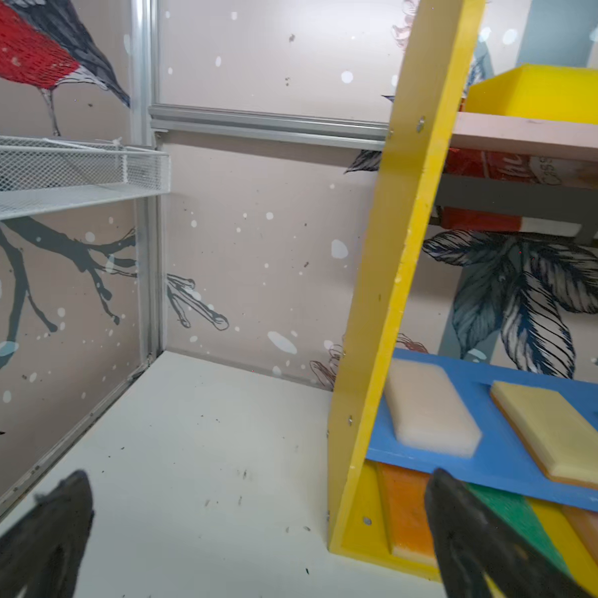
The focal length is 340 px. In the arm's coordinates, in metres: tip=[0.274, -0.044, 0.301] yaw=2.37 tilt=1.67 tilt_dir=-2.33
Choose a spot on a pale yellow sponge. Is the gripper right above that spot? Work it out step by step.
Pale yellow sponge: at (575, 455)
Spot straight below the gripper: below the picture
Error right in the picture ≈ 0.304 m
Error up in the picture ≈ 0.159 m
Picture right, in the arm's axes = (cos(yaw), sin(yaw)) = (cos(2.37), sin(2.37)) = (-0.717, 0.697)
Picture up, in the arm's axes = (-sin(yaw), cos(yaw)) = (-0.697, -0.717)
Move = error right × picture right + error up × picture up = 0.304 × (-0.717, 0.697) + 0.159 × (-0.697, -0.717) = (-0.329, 0.098) m
New position = tip + move = (0.274, -0.044) + (-0.329, 0.098) = (-0.055, 0.054) m
Length of the move = √((-0.329)² + 0.098²) = 0.343 m
Lined up (within 0.02 m)? 0.343 ≥ 0.02, so no
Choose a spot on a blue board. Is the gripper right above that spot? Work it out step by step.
Blue board: at (502, 466)
Spot straight below the gripper: below the picture
Error right in the picture ≈ 0.247 m
Error up in the picture ≈ 0.163 m
Picture right, in the arm's axes = (cos(yaw), sin(yaw)) = (cos(2.37), sin(2.37)) = (-0.717, 0.697)
Picture up, in the arm's axes = (-sin(yaw), cos(yaw)) = (-0.697, -0.717)
Move = error right × picture right + error up × picture up = 0.247 × (-0.717, 0.697) + 0.163 × (-0.697, -0.717) = (-0.291, 0.055) m
New position = tip + move = (0.274, -0.044) + (-0.291, 0.055) = (-0.017, 0.011) m
Length of the move = √((-0.291)² + 0.055²) = 0.296 m
Lined up (within 0.02 m)? 0.296 ≥ 0.02, so no
